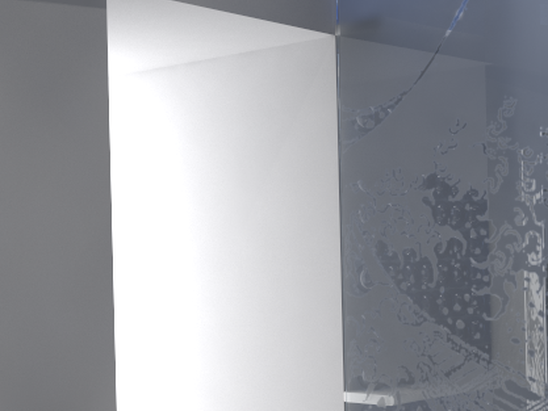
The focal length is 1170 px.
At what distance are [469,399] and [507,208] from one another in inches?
21.6

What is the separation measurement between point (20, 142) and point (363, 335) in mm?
1334

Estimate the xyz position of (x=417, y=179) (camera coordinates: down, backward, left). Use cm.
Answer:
(-7, -344, -41)

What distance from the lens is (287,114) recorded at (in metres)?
3.77

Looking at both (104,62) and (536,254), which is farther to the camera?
(536,254)

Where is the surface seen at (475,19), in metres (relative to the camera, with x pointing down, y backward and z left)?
(-0.51, -3.33, -0.55)

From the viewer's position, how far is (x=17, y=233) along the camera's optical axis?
8.71ft

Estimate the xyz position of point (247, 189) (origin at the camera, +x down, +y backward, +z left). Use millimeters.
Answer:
(-51, -3872, 88)

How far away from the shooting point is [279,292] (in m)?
3.78

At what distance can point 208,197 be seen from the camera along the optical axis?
13.1ft

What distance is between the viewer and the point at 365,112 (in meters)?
3.55

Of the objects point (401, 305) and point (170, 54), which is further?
point (170, 54)

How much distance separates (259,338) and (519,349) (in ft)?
3.06

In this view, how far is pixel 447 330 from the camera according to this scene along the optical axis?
3366 mm

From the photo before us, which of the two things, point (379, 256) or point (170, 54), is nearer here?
point (379, 256)

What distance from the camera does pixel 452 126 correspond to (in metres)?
3.37

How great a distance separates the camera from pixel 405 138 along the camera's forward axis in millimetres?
3466

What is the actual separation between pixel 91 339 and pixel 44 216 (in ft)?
1.09

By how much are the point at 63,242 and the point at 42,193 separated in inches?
5.2

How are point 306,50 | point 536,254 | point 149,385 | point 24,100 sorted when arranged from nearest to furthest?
point 24,100, point 536,254, point 306,50, point 149,385

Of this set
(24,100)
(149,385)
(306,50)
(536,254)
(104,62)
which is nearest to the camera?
(24,100)

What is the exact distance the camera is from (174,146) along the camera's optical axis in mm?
4089

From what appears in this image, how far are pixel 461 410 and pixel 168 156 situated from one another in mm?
1403
